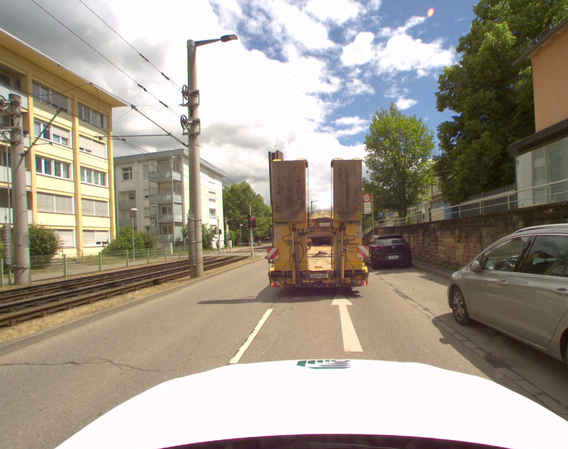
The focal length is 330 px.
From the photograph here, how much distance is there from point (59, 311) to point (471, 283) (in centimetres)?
946

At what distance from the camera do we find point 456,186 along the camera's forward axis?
640 inches

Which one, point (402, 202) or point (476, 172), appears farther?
point (402, 202)

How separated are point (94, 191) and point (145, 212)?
1952 cm

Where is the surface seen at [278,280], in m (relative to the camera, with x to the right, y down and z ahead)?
(-0.10, 1.44, 8.59)

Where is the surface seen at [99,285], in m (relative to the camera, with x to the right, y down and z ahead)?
(-6.63, 2.24, 12.72)

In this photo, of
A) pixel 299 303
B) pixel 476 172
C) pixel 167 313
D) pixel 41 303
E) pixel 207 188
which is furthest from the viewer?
pixel 207 188

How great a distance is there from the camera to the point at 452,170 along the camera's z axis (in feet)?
56.8

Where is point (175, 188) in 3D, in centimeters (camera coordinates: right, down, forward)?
(-1487, -488, 4798)

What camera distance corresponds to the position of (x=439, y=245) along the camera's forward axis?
42.7 feet

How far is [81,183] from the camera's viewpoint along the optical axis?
2933cm

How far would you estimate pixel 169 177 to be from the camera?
4571 centimetres

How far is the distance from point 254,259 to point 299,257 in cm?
1573

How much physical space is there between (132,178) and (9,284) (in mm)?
38745

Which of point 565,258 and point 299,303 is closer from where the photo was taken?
point 565,258

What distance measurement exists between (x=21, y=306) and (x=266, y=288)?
655 cm

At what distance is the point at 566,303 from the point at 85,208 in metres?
32.9

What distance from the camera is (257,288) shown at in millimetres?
9933

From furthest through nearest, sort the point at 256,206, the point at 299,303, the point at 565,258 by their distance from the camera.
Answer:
1. the point at 256,206
2. the point at 299,303
3. the point at 565,258

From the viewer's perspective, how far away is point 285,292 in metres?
9.03

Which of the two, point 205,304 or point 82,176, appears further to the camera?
point 82,176

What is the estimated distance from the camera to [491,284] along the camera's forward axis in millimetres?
4054

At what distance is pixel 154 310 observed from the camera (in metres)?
7.35
